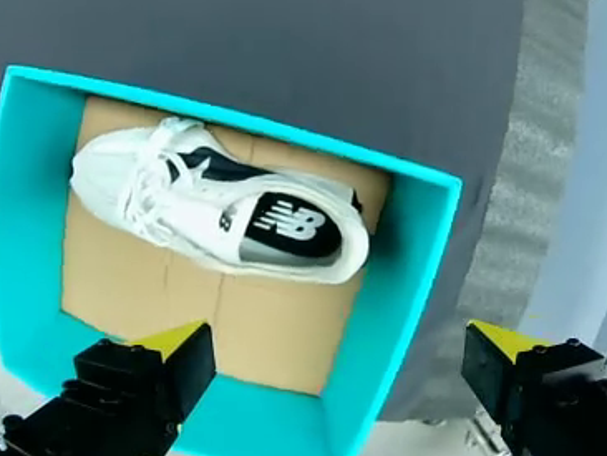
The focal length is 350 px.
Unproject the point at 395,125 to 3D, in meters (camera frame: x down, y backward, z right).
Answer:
(-0.107, -0.345, 0.095)

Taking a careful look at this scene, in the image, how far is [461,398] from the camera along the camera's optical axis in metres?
0.43

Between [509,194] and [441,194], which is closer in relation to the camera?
[441,194]

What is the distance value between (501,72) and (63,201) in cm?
53.6

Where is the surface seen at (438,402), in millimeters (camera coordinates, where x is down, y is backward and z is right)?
(255, -433, 185)

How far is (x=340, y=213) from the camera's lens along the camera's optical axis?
0.863ft

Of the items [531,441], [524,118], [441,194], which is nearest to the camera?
[531,441]

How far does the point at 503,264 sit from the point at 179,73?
44.0 centimetres

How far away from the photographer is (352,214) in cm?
26.7

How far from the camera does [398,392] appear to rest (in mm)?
423

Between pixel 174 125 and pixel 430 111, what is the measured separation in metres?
0.26

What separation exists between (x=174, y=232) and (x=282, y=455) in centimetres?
23.7

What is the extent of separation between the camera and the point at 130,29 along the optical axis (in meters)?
0.31

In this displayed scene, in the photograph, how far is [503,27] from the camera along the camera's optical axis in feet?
1.05

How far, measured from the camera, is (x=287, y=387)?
403mm

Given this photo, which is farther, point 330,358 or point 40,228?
point 330,358

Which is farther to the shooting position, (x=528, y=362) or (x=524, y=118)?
(x=524, y=118)

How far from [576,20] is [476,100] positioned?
0.24 m

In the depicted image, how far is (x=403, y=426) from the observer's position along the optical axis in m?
1.37

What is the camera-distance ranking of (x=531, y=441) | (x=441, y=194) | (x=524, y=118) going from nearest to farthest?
(x=531, y=441)
(x=441, y=194)
(x=524, y=118)

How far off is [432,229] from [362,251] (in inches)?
2.10

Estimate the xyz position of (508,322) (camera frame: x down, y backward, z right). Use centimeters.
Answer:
(13.7, -41.0, 27.5)

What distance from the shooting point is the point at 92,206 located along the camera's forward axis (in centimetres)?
28.8
